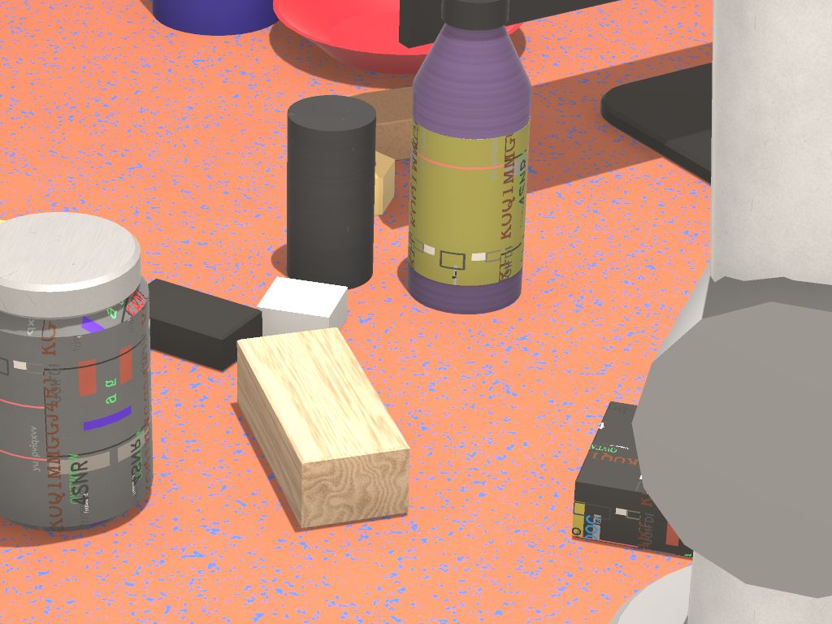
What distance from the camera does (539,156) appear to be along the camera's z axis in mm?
1393

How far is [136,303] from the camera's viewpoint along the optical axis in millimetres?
1040

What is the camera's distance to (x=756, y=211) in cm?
83.4

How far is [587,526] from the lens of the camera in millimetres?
1068

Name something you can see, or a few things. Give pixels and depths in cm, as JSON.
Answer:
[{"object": "cylinder", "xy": [331, 190], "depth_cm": 122.9}, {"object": "block", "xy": [322, 427], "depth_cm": 107.9}]

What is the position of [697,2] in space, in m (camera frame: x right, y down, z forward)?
(0.167, -0.184, 1.591)

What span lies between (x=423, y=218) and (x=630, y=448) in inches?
7.55

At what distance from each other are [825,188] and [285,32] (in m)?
0.751

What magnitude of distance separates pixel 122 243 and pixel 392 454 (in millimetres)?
136

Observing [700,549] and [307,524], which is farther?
[307,524]

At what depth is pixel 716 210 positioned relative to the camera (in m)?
0.854

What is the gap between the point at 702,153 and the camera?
1.377 metres

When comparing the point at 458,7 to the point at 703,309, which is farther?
the point at 458,7

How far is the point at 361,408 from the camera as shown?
1094 mm

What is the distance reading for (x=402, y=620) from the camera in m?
1.018

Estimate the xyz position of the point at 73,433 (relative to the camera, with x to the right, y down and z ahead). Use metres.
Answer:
(-0.133, 0.047, 1.039)

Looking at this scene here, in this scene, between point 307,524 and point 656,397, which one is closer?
point 656,397

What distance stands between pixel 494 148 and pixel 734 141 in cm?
37.2
